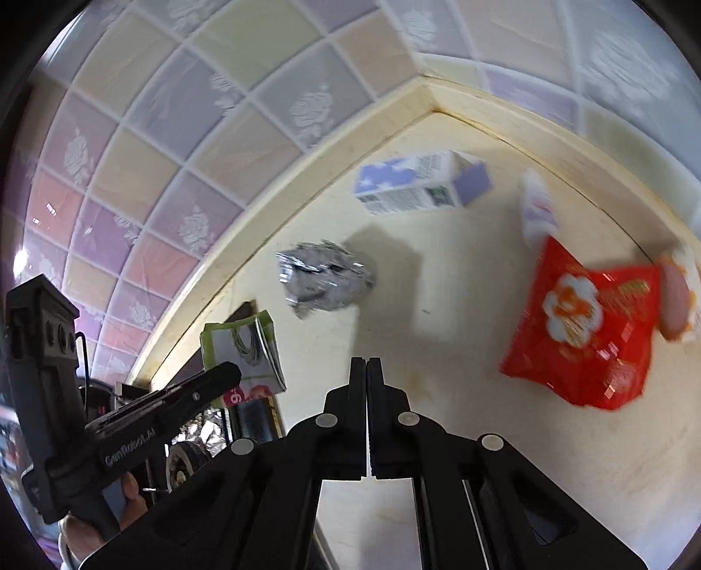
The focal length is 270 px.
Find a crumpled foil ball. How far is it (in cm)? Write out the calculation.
Location: (324, 281)
Edge pixels: (317, 243), (335, 310)
Size in the image = sqrt((335 - 317)**2 + (310 - 243)**2) = 69 px
Real size ~ 5.4 cm
Depth = focal length * real size / size in the image = 270 * 5.4 / 69 = 21.1 cm
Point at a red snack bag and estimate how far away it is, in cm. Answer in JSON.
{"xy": [587, 325], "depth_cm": 10.8}
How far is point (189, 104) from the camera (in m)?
0.170
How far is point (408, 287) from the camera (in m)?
0.203
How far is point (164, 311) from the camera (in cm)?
35.5
